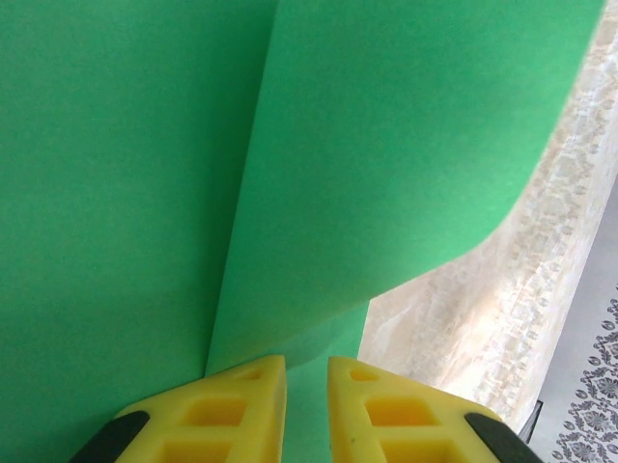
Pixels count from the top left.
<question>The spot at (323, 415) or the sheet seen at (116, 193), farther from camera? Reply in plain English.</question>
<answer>Out of the spot at (323, 415) and the sheet seen at (116, 193), the one further from the camera is the spot at (323, 415).</answer>
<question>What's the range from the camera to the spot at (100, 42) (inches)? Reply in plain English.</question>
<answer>The distance from the camera to the spot at (100, 42) is 1.9 inches.</answer>
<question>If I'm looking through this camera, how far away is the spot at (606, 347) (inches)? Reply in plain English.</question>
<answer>The distance from the camera to the spot at (606, 347) is 21.6 inches.</answer>
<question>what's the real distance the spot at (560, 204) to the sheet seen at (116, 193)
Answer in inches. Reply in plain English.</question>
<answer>Taking depth into account, the spot at (560, 204) and the sheet seen at (116, 193) are 12.3 inches apart.</answer>
